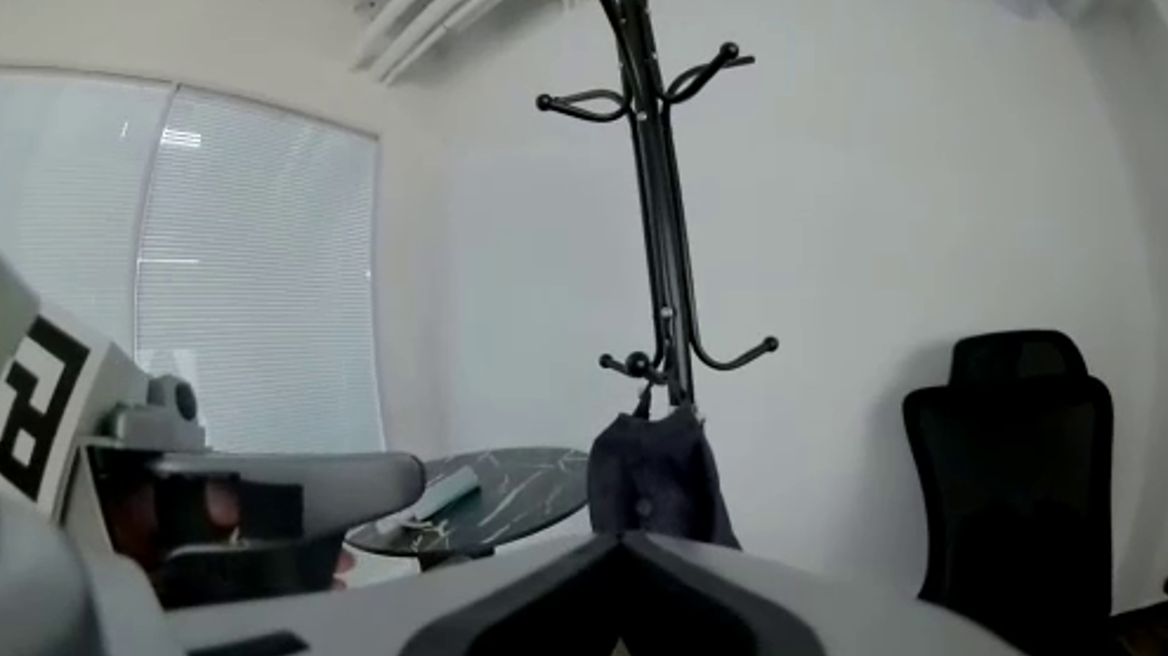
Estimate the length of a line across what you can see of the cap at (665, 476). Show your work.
Physical size ≈ 11.9 cm
Endpoints: (588, 476), (718, 476)
Size in pixels = 718 - 588 = 130 px
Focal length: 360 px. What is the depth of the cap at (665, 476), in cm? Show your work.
Distance from the camera = focal length × physical size / size in pixels = 360 × 11.9 / 130 = 33.0 cm
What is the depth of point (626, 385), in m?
1.18
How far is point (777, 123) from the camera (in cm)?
87.2
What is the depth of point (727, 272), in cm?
97.7
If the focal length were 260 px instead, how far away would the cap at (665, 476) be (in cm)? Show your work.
Distance from the camera = focal length × physical size / size in pixels = 260 × 11.9 / 130 = 23.8 cm
